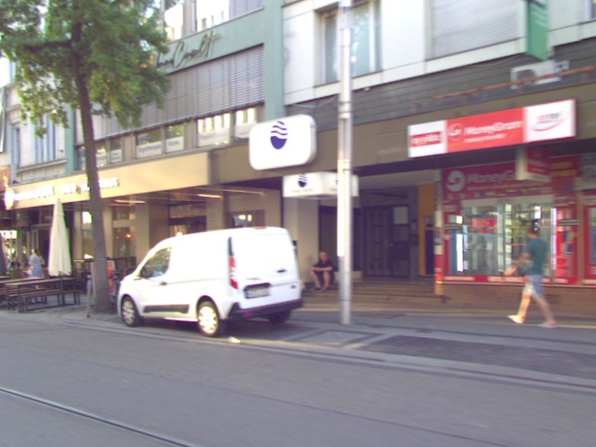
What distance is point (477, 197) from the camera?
13465 millimetres

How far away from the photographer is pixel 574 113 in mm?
9655

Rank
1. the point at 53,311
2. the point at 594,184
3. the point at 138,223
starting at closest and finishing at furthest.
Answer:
1. the point at 594,184
2. the point at 53,311
3. the point at 138,223

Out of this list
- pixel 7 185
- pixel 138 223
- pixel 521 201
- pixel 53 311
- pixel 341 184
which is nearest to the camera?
pixel 521 201

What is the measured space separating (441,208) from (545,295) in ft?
22.5

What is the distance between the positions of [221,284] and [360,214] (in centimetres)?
885

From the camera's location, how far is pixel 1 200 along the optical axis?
24.1m

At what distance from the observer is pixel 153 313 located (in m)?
12.4

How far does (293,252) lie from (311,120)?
3.01 m

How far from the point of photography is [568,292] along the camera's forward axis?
39.6 feet

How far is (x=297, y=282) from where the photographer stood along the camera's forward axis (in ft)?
38.6

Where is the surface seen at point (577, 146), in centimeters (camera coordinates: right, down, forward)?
(510, -137, 1152)

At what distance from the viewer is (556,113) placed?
32.0 ft

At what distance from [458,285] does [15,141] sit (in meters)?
23.4

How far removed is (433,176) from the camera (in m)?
15.9

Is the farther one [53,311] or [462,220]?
[53,311]

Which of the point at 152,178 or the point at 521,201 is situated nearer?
the point at 521,201

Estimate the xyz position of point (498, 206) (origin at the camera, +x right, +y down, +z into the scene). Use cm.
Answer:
(425, -34, 1339)

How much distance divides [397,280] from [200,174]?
564 centimetres

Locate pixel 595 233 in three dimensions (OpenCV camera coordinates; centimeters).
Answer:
(566, 18, 1196)

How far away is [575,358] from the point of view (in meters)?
7.91

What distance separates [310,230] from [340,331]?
6.96 meters
